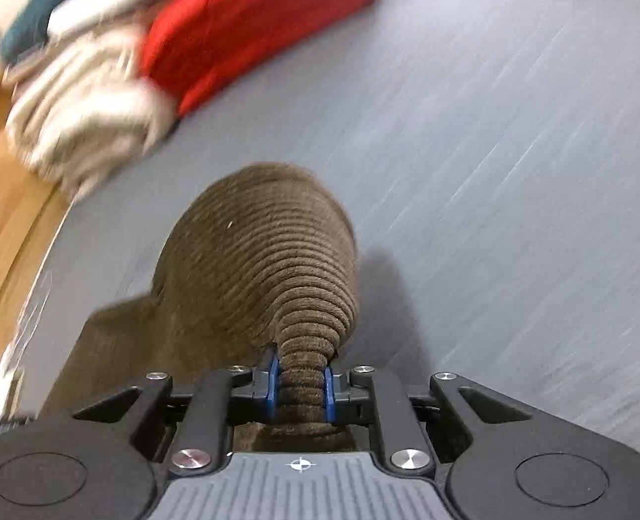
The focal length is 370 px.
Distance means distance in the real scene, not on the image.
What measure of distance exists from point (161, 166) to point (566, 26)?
0.838 m

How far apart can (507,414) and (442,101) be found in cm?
39.4

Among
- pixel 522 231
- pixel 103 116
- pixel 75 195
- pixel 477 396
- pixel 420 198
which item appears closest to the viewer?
pixel 477 396

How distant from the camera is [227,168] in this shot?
0.577 m

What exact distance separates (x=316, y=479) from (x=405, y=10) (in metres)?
0.755

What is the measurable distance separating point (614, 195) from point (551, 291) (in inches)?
3.96

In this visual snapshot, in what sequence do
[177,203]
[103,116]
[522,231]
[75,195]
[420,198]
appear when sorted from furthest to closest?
[75,195], [103,116], [177,203], [420,198], [522,231]

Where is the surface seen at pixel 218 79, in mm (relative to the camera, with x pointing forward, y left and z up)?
(803, 242, 439)

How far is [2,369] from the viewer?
707 millimetres

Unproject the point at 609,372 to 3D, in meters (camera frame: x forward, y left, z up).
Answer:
(0.169, -0.180, -0.068)

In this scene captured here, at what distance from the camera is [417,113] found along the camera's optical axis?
397 mm

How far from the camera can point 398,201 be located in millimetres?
341

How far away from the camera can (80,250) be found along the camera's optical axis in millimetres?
850

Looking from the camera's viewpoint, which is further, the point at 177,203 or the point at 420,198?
the point at 177,203

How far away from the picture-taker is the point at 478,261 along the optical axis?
263 millimetres

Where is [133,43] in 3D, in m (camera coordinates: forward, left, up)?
(0.737, 0.464, 0.555)

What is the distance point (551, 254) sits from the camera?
23.1 centimetres

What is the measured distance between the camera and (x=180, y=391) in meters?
0.085

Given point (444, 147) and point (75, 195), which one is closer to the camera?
point (444, 147)

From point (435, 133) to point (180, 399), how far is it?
1.188 ft

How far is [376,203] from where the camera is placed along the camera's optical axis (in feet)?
1.163

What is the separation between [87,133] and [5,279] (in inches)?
19.70

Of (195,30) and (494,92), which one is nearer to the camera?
(494,92)
